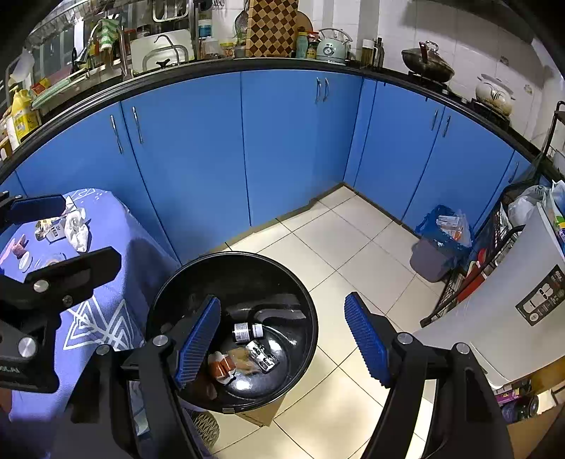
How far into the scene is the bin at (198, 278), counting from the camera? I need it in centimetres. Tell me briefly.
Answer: Somewhere near 30.4 centimeters.
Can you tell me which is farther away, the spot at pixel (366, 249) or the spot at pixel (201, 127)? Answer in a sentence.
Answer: I think the spot at pixel (366, 249).
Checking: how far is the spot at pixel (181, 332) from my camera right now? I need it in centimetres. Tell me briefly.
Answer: About 7.7 centimeters.
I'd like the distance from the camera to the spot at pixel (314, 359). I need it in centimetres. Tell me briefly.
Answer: Somewhere near 65.4 centimeters.
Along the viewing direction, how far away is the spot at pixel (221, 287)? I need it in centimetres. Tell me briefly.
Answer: Depth: 34.2 centimeters.
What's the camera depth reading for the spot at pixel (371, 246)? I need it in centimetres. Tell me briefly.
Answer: Approximately 101.7 centimeters.
